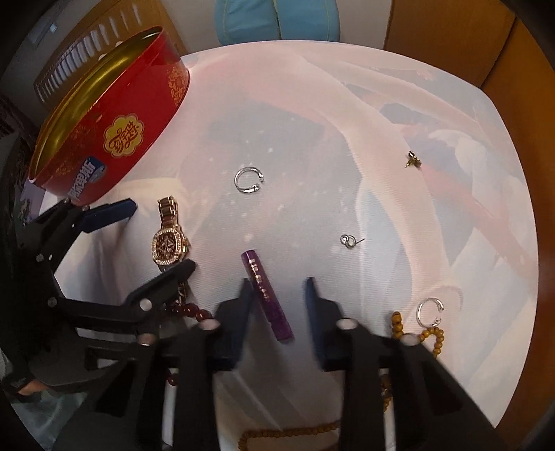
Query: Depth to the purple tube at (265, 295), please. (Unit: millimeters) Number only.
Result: 128
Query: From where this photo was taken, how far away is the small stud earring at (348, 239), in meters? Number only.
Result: 0.13
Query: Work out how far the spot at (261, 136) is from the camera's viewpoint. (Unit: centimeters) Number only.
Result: 16
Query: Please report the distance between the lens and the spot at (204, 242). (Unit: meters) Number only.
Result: 0.15
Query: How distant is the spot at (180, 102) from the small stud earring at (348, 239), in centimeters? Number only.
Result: 23
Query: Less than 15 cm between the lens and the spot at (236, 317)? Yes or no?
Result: yes
